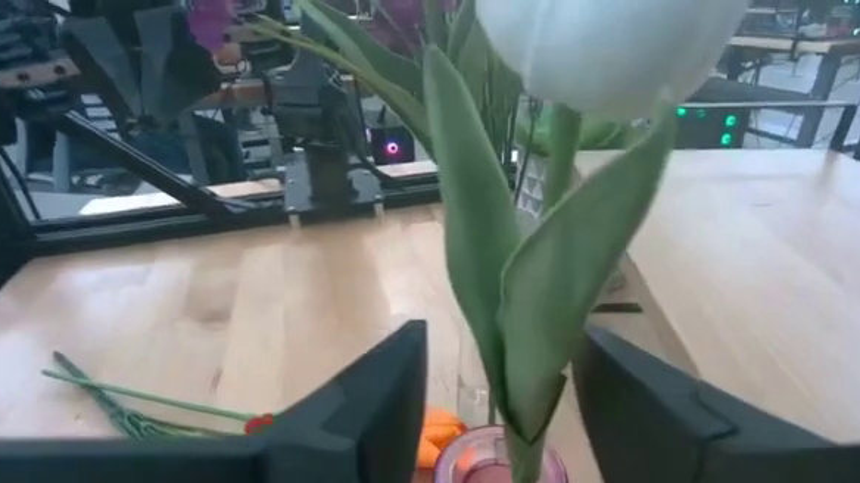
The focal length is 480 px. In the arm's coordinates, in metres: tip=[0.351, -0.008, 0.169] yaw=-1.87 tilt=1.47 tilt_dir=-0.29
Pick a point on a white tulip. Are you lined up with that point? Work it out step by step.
White tulip: pixel (600, 52)
Going straight down, the gripper lands at: (505, 342)
Offset right in the picture: about 0.016 m
Offset up in the picture: about -0.005 m (measured parallel to the ground, though from here the point appears above the landing spot)
Picture right, in the arm's axes = (cos(yaw), sin(yaw)) = (cos(-1.87), sin(-1.87)) = (-0.295, -0.956)
Picture up, in the arm's axes = (-sin(yaw), cos(yaw)) = (0.956, -0.295)
Move = offset right * picture right + offset up * picture up = 0.016 * (-0.295, -0.956) + (-0.005) * (0.956, -0.295) = (-0.009, -0.014) m
New position = tip + move = (0.351, -0.008) + (-0.009, -0.014) = (0.342, -0.022) m
Distance to move = sqrt((-0.009)^2 + (-0.014)^2) = 0.017 m
Lined up (within 0.02 m)? 0.017 < 0.02, so yes
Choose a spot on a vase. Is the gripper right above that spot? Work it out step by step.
Vase: pixel (471, 466)
Going straight down, the gripper lands at: (505, 342)
Offset right in the picture: about -0.009 m
Offset up in the picture: about -0.002 m
Picture right, in the arm's axes = (cos(yaw), sin(yaw)) = (cos(-1.87), sin(-1.87)) = (-0.295, -0.956)
Picture up, in the arm's axes = (-sin(yaw), cos(yaw)) = (0.956, -0.295)
Move = offset right * picture right + offset up * picture up = -0.009 * (-0.295, -0.956) + (-0.002) * (0.956, -0.295) = (0.001, 0.009) m
New position = tip + move = (0.351, -0.008) + (0.001, 0.009) = (0.352, 0.001) m
Distance to move = sqrt(0.001^2 + 0.009^2) = 0.009 m
Lined up (within 0.02 m)? 0.009 < 0.02, so yes
